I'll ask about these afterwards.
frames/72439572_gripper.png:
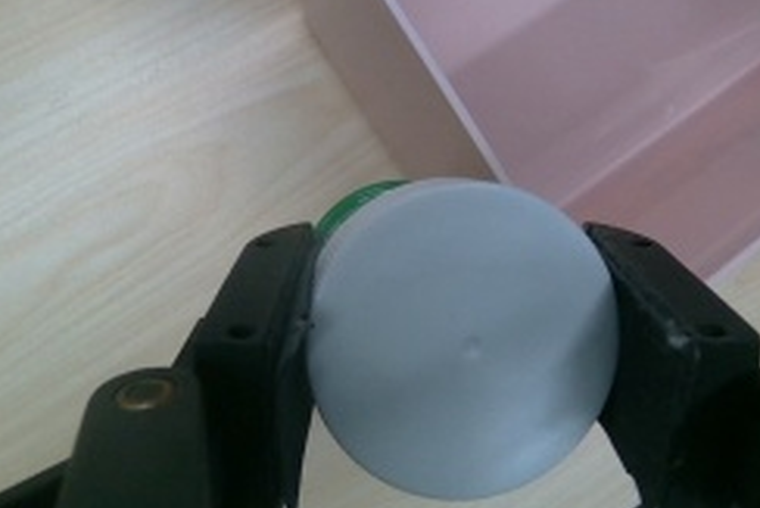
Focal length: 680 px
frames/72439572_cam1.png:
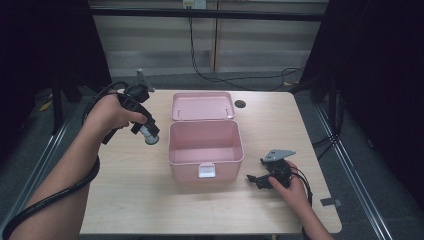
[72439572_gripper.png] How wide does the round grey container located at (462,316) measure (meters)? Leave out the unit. 0.039
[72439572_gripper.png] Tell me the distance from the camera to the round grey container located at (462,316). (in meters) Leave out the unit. 0.084
